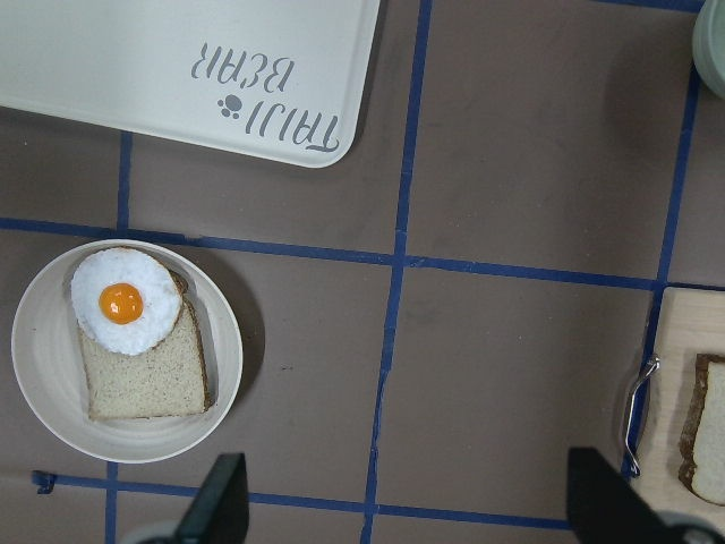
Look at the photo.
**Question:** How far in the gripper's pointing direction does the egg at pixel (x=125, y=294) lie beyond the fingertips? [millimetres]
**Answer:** 286 millimetres

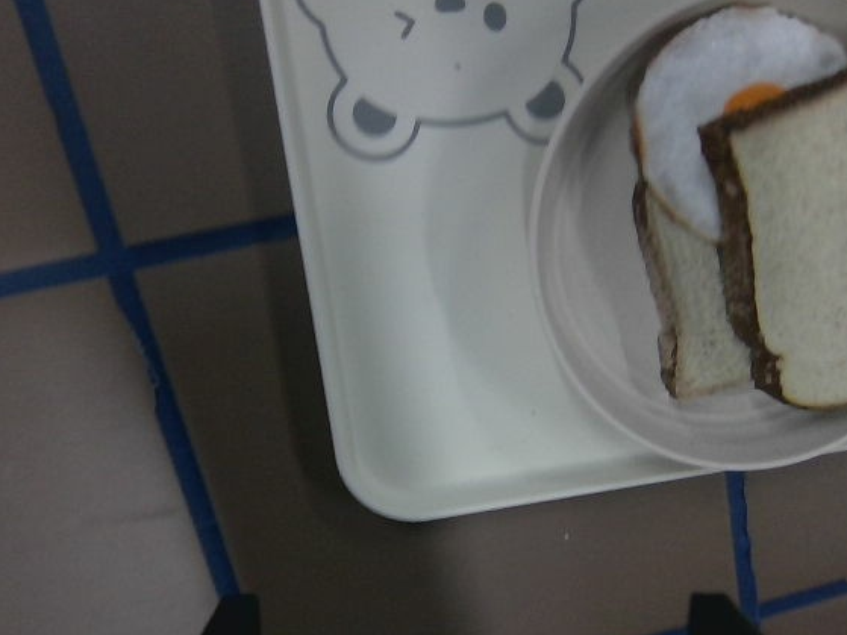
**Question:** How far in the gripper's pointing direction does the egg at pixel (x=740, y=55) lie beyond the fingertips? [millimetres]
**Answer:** 110 millimetres

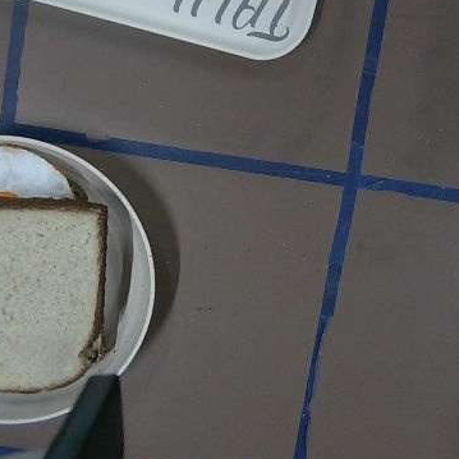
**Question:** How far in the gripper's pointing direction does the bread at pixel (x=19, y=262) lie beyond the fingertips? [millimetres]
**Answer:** 223 millimetres

